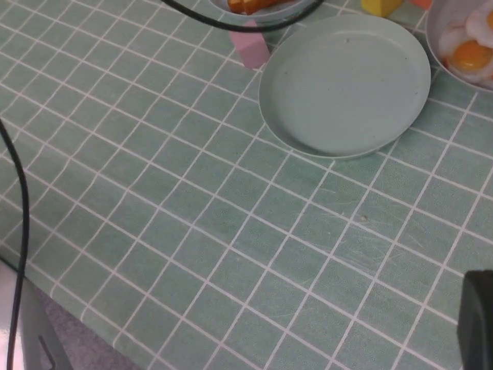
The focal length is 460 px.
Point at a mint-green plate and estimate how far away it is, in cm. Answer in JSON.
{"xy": [344, 86], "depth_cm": 54.2}
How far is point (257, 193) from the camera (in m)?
0.511
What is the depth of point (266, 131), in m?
0.545
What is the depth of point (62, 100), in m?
0.646
